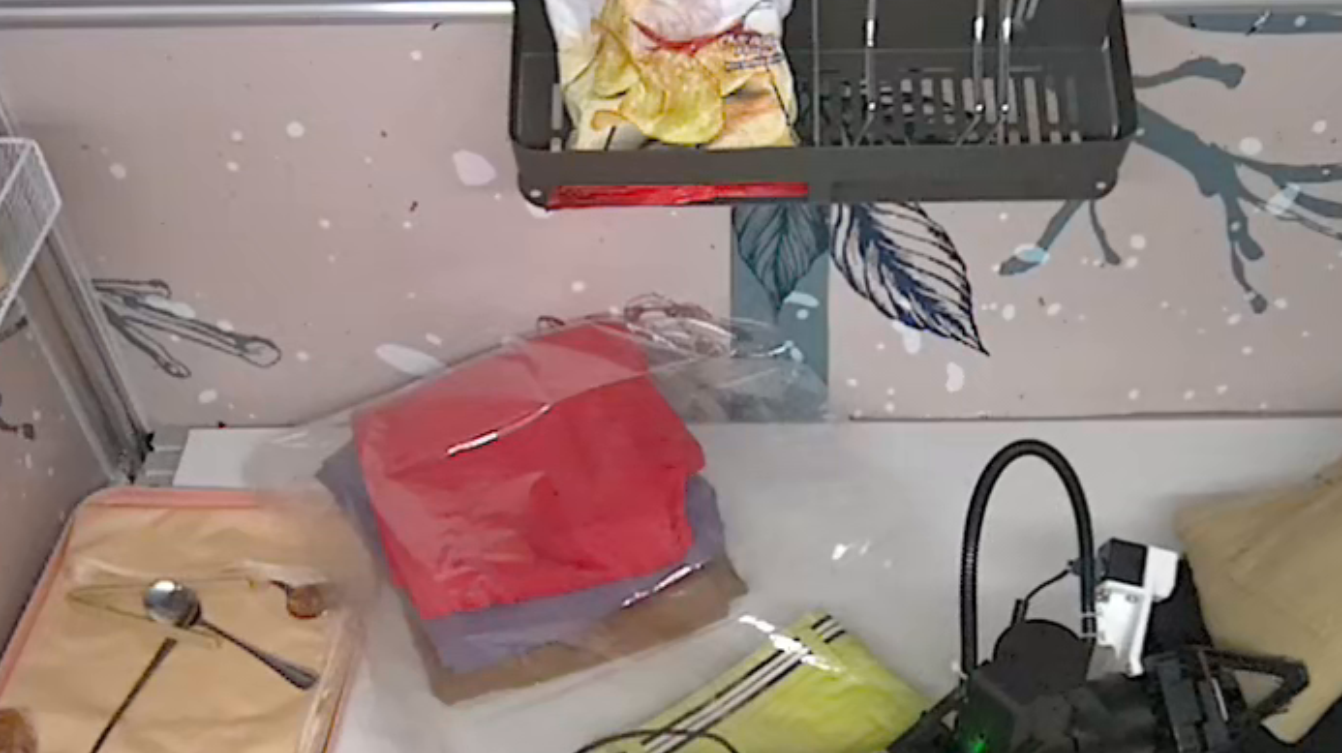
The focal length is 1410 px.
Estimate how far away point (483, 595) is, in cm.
99.1
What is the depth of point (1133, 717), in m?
0.894
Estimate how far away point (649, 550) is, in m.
1.039
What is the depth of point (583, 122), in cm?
89.3
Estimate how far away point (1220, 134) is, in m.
1.093
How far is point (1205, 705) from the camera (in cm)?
87.4
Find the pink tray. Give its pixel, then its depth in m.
(161, 734), 1.033 m
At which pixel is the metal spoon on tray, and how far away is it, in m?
(184, 612), 1.095 m
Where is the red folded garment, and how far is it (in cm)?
(547, 465), 107.6 cm
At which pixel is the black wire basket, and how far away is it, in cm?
(918, 84), 109.4 cm
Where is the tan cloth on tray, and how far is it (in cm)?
(188, 661), 107.8 cm
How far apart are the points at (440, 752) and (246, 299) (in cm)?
44.8
